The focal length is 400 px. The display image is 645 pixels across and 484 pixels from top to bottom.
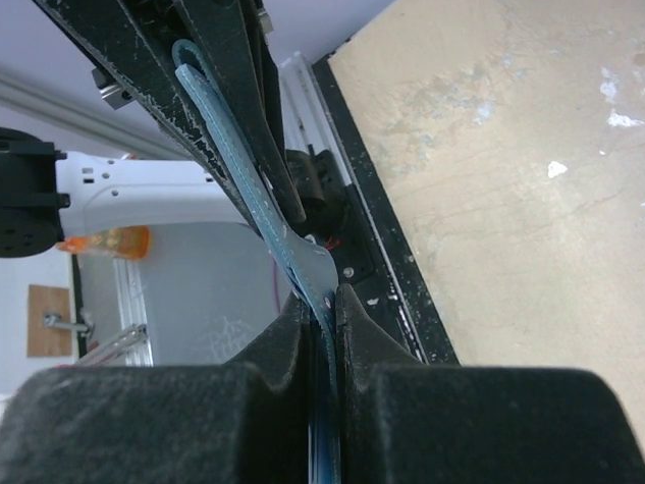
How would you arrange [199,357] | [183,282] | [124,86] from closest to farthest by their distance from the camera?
1. [124,86]
2. [199,357]
3. [183,282]

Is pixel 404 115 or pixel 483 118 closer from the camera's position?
pixel 483 118

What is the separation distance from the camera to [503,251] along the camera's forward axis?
43.0 centimetres

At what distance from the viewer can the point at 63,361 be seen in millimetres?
2333

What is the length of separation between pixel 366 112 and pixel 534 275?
1.027 ft

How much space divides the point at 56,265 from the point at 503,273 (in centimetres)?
286.0

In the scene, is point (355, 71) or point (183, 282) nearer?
point (355, 71)

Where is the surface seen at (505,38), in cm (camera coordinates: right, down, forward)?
(21.7, -24.1, 46.8)

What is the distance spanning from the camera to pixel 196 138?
135mm

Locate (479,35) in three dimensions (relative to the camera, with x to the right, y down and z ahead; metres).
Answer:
(0.193, -0.254, 0.488)

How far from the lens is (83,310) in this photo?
257.8 centimetres

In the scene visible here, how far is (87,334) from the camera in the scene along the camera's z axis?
251.2 centimetres

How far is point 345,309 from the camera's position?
0.11 metres

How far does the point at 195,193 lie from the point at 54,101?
1.210 feet

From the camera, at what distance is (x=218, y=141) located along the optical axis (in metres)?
0.13

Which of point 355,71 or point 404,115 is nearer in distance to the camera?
point 404,115

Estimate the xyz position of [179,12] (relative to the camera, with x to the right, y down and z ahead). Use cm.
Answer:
(-4.3, -6.9, 12.1)

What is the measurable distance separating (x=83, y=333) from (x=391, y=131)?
2.64 m

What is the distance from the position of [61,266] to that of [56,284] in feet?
0.46

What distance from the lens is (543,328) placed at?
395 mm

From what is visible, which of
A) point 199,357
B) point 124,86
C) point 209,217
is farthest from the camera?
point 199,357

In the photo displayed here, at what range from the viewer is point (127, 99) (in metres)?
0.18

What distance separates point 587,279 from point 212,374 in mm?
436
